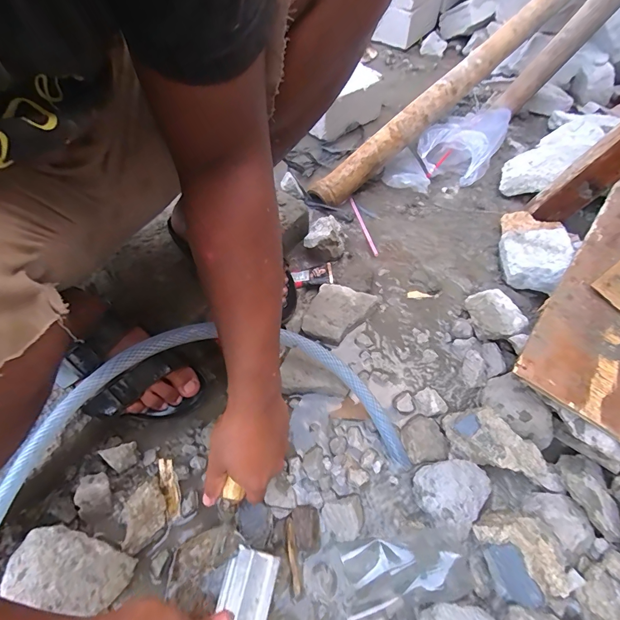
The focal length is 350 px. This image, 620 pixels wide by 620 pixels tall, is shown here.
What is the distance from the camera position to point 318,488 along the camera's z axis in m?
0.425

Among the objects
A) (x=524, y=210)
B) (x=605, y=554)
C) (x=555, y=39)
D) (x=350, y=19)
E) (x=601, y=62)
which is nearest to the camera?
(x=350, y=19)

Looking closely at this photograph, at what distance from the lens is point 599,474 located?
1.395 ft

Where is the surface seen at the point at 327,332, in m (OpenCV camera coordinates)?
(0.026, 0.034, 0.530)

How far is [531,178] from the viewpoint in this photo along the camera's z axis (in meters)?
0.720

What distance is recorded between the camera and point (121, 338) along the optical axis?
41.7cm

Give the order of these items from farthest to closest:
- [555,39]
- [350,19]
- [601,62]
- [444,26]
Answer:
[444,26] → [601,62] → [555,39] → [350,19]

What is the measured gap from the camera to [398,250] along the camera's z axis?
66.6 cm

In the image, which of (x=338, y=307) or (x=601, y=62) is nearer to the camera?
(x=338, y=307)

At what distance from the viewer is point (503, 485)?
43.9 cm

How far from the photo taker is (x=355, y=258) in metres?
0.652

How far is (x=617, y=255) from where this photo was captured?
0.519 m

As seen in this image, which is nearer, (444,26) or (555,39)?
(555,39)

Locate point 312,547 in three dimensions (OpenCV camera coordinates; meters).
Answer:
(0.002, 0.263, 0.388)

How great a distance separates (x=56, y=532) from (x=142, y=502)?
0.083m

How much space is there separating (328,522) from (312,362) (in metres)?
0.192

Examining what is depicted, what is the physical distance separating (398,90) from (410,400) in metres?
1.037

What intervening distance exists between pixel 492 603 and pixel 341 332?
35.0cm

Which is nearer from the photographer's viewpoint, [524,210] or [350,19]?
[350,19]

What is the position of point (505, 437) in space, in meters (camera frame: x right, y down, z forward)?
(0.238, 0.155, 0.427)

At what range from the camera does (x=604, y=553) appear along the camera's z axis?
1.258 feet

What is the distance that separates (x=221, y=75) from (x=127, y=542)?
0.458 meters

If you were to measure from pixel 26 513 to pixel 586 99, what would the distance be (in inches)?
61.77
